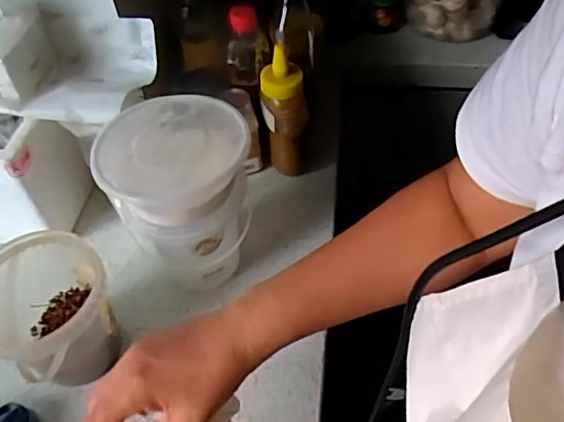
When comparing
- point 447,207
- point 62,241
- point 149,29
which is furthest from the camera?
point 149,29

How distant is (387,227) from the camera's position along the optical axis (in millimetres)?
424

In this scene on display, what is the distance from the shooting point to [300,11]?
0.672m

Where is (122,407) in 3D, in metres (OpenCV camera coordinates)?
(-0.103, 0.127, 0.377)

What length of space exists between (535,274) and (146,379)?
9.96 inches

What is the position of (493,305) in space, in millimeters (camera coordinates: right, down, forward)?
(101, 44, 268)

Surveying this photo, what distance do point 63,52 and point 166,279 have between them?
292 millimetres

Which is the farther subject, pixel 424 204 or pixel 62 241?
pixel 62 241

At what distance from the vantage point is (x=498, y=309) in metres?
0.265

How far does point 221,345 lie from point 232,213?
0.190 metres

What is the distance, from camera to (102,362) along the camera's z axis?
0.576 meters

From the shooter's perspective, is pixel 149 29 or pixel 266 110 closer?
pixel 149 29

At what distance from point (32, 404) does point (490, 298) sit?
49.3cm

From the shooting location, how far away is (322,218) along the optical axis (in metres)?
0.704

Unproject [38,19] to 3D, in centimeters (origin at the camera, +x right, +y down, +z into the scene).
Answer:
(-26.2, -20.8, 59.3)

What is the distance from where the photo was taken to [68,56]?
0.651m

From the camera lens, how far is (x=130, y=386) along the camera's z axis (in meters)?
0.377

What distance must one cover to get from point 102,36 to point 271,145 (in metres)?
0.242

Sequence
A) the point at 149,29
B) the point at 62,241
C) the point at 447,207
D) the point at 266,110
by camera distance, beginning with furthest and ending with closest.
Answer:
the point at 266,110, the point at 149,29, the point at 62,241, the point at 447,207

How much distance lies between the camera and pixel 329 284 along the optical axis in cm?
41.1

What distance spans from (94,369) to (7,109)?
0.924 ft

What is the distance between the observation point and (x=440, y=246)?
41.4 cm

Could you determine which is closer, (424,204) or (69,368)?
(424,204)
